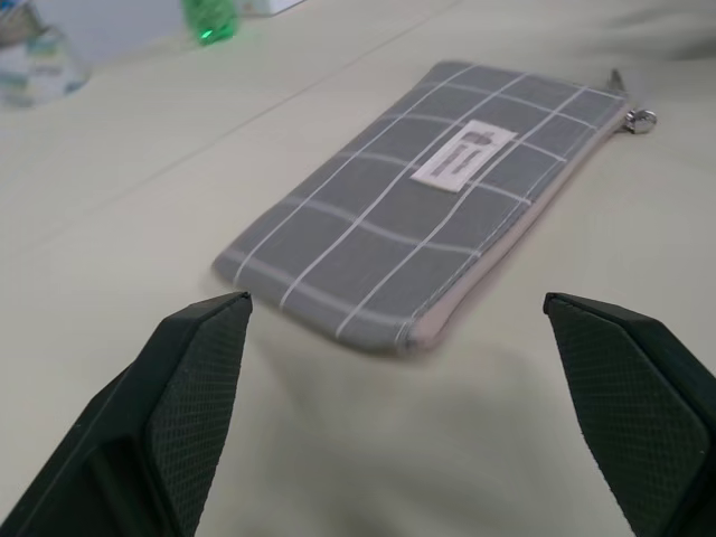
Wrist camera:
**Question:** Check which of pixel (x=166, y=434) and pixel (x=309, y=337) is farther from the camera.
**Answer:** I'd go with pixel (x=309, y=337).

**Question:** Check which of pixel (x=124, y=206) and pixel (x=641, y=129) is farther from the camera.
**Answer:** I'd go with pixel (x=124, y=206).

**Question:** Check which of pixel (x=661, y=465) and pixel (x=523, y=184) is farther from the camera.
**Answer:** I'd go with pixel (x=523, y=184).

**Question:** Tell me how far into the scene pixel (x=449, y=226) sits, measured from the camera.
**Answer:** It's about 0.180 metres away.

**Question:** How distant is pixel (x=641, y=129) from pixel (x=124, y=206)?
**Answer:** Around 0.285 metres.

